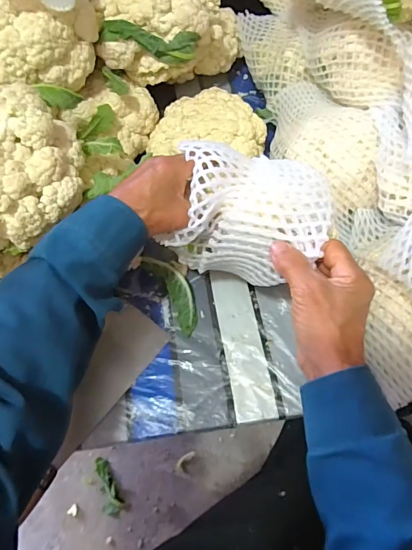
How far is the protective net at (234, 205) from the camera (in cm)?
41.1
